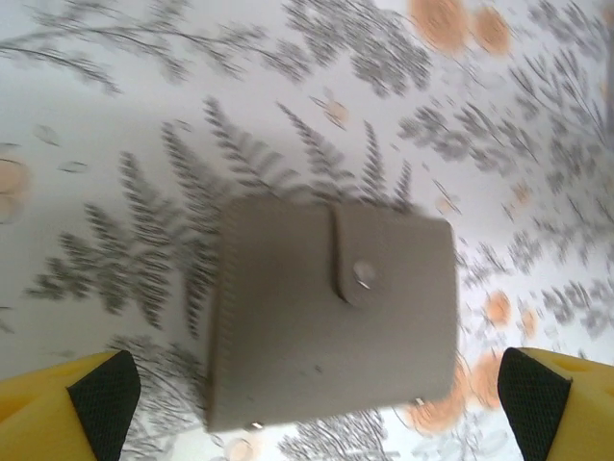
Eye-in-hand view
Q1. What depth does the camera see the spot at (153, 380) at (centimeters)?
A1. roughly 12.7cm

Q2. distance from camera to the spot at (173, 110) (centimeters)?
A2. roughly 13.7cm

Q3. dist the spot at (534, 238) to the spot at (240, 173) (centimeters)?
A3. roughly 18.0cm

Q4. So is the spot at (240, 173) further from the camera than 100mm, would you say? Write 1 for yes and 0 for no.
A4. 1

